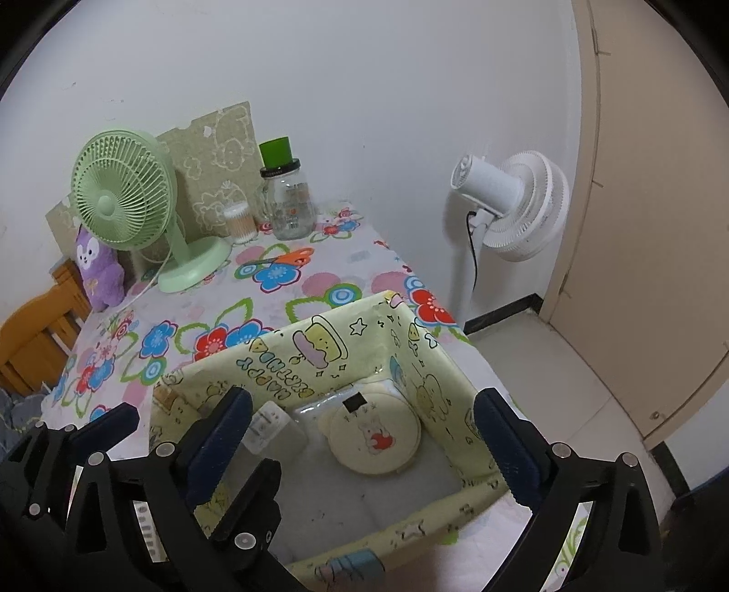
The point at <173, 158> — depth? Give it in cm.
41.6 cm.
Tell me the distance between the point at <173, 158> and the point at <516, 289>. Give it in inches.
51.2 in.
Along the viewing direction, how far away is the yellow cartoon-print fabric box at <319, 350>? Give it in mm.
198 mm.
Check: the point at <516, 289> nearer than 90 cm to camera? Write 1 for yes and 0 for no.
0
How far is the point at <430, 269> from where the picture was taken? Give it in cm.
84.2 cm.
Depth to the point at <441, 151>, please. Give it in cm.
60.6 cm.
